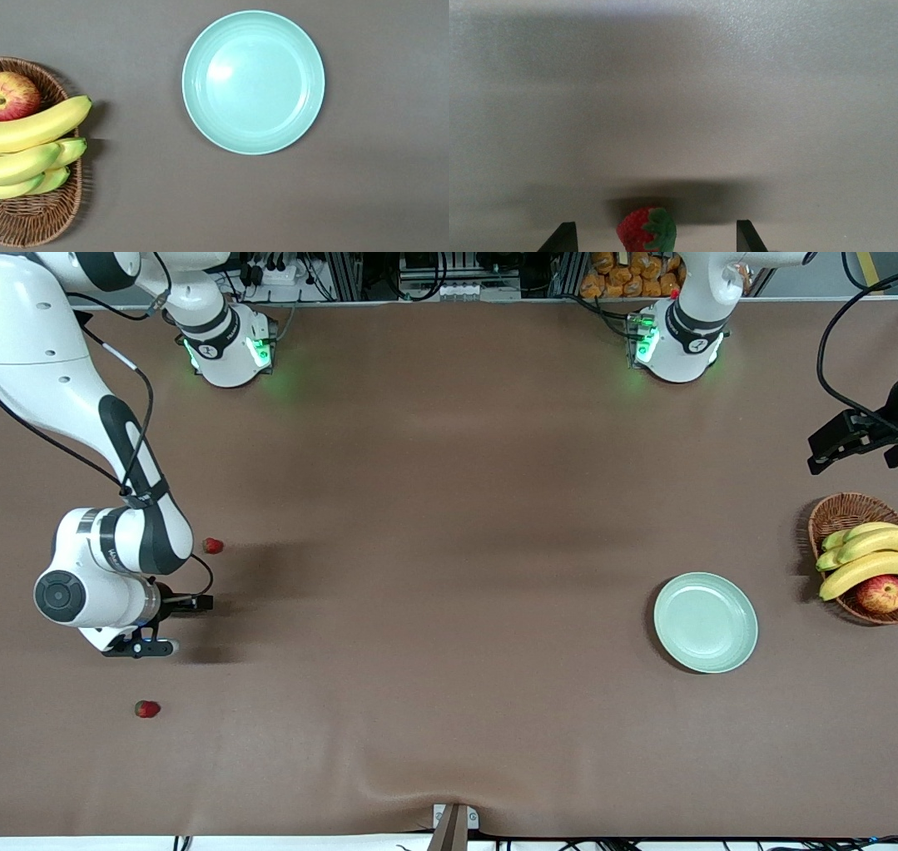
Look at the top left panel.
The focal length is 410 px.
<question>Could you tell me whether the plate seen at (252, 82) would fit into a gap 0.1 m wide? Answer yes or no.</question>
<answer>no</answer>
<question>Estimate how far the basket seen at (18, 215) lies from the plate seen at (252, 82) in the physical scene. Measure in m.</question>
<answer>0.411</answer>
